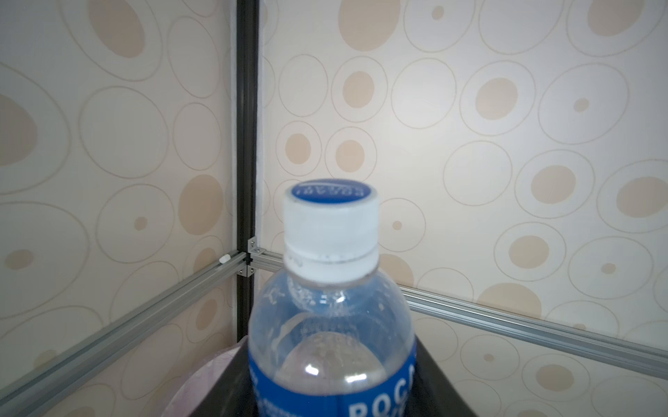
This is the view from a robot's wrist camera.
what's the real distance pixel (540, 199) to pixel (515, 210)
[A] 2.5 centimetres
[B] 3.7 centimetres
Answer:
B
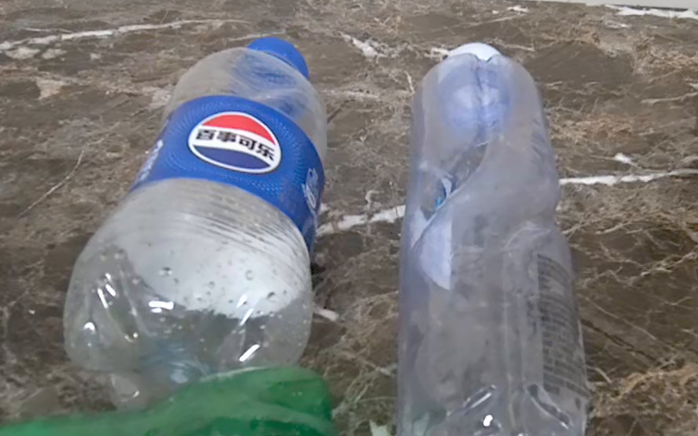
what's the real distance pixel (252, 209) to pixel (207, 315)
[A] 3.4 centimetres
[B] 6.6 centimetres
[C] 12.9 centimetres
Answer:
A
